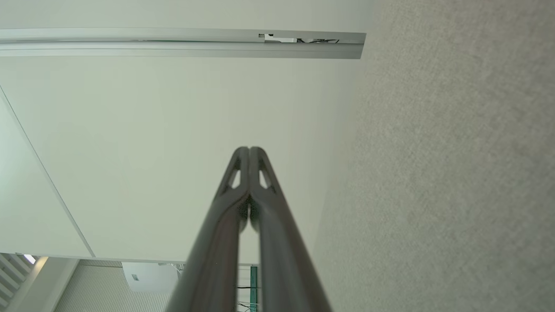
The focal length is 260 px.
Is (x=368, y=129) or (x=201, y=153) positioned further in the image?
(x=201, y=153)

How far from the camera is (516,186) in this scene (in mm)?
141

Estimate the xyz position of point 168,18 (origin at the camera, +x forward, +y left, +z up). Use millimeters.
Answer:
(560, 253, 320)

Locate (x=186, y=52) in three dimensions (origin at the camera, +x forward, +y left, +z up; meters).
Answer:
(0.613, 0.226, 0.259)

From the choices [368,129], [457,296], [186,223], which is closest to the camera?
[457,296]

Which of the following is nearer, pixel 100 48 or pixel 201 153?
pixel 100 48

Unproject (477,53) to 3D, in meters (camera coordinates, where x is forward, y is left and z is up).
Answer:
(0.160, -0.120, 0.062)

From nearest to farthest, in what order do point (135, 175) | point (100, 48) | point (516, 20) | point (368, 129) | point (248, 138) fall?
point (516, 20)
point (368, 129)
point (100, 48)
point (248, 138)
point (135, 175)

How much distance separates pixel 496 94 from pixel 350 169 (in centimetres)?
23.3

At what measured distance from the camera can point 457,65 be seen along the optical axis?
17.6 cm

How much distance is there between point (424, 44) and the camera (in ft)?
0.690

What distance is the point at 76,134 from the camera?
0.746 m

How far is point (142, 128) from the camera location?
0.747 m

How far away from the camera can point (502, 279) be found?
15.0 cm

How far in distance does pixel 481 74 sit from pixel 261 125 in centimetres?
62.7

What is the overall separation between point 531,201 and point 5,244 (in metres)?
1.723

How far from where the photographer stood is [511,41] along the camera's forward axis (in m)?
0.139

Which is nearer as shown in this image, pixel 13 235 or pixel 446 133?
pixel 446 133

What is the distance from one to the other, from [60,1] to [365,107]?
0.700m

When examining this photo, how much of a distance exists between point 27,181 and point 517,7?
1.282 metres

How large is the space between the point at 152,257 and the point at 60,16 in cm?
102.5

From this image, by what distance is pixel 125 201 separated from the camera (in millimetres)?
952

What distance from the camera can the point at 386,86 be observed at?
0.894 feet
